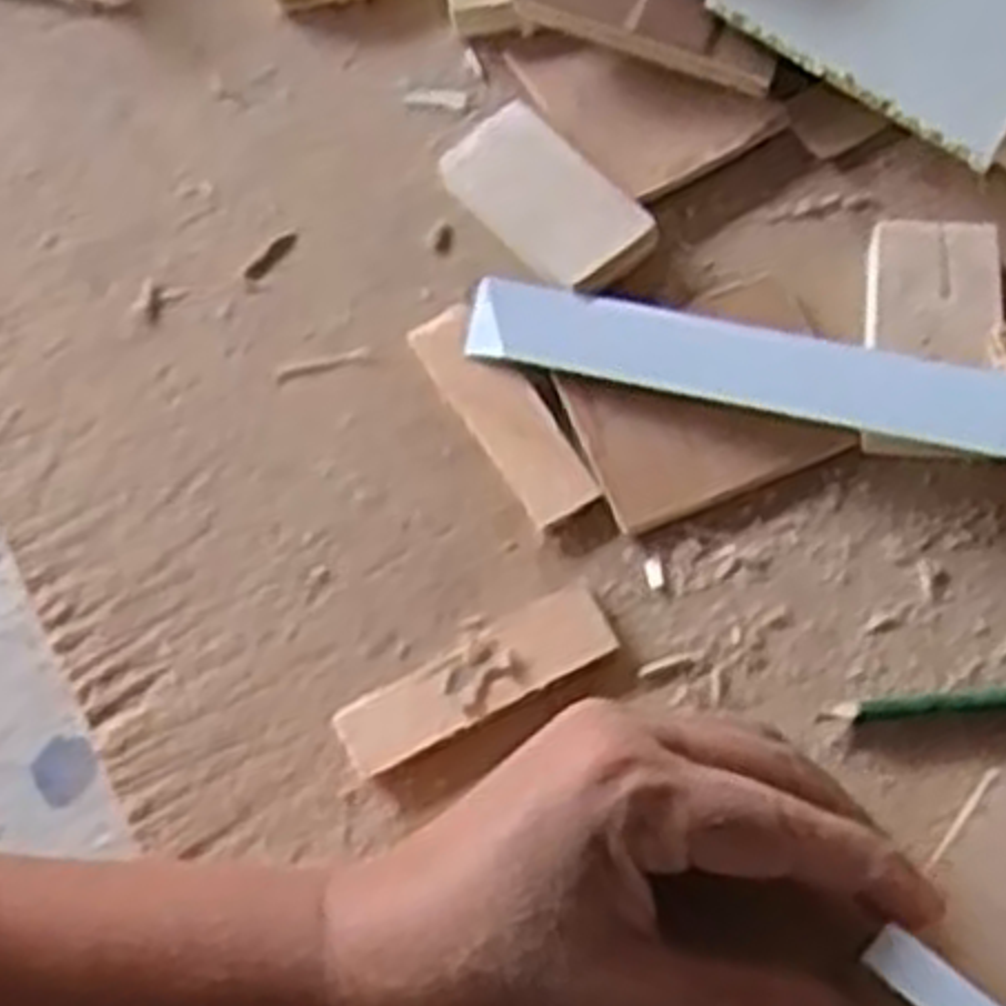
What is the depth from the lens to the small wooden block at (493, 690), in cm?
42.3
